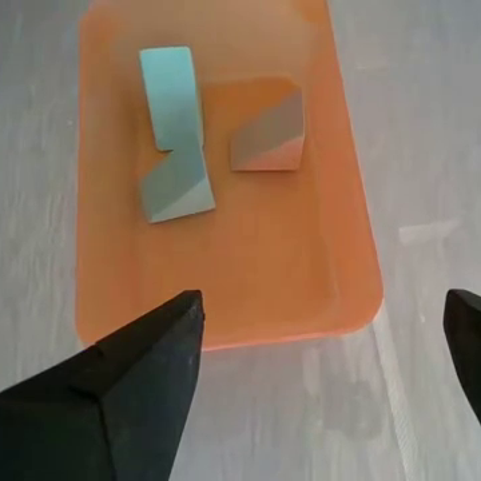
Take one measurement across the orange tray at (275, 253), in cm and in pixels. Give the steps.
True size ≈ 12.6 cm
Edges: (79, 174), (358, 174)
Size in the image = 358 - 79 = 279 px
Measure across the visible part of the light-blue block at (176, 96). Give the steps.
True size ≈ 2.9 cm
Edges: (149, 102), (198, 93)
Size in the image = sqrt((198 - 149)^2 + (102 - 93)^2) = 50 px
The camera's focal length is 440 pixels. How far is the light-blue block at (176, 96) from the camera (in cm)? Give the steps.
Depth = focal length * true size / size in the image = 440 * 2.9 / 50 = 25.5 cm
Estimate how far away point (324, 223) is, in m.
0.260
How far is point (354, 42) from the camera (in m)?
0.300
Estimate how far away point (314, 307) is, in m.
0.244
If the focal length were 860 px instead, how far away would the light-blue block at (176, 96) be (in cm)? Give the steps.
Depth = focal length * true size / size in the image = 860 * 2.9 / 50 = 49.9 cm
